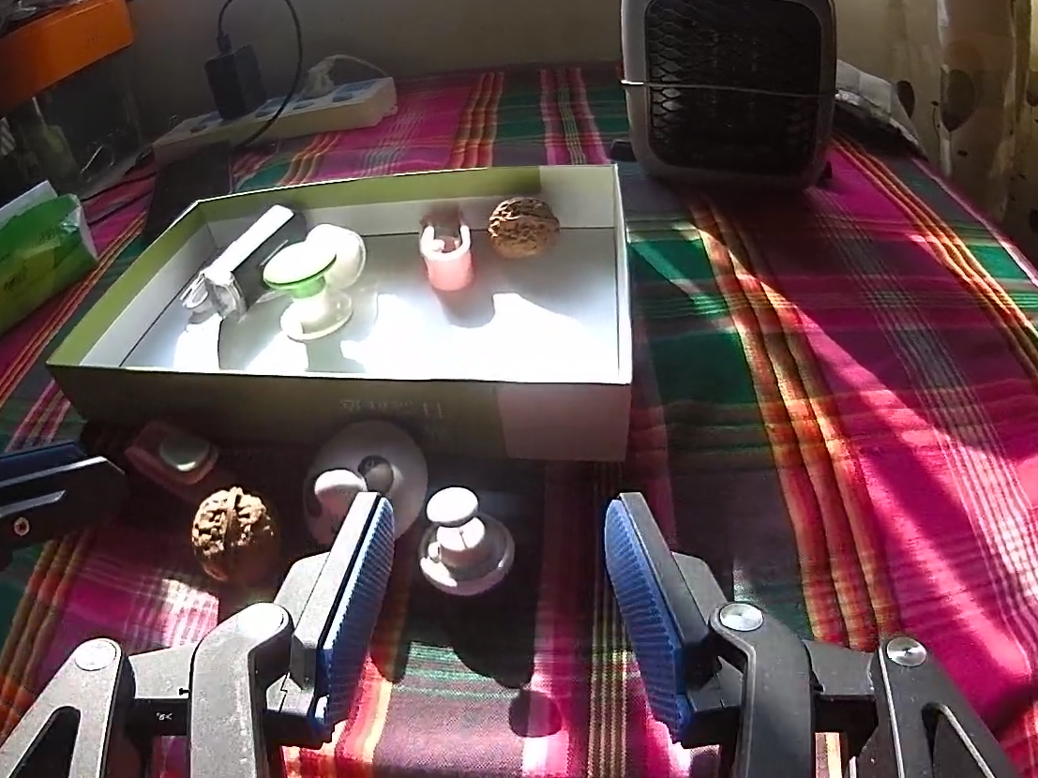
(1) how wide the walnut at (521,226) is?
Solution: Best guess: 3.2 cm.
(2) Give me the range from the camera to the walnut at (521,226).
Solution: The walnut at (521,226) sits about 25.1 cm away.
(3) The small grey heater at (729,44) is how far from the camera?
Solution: Looks like 24.7 cm.
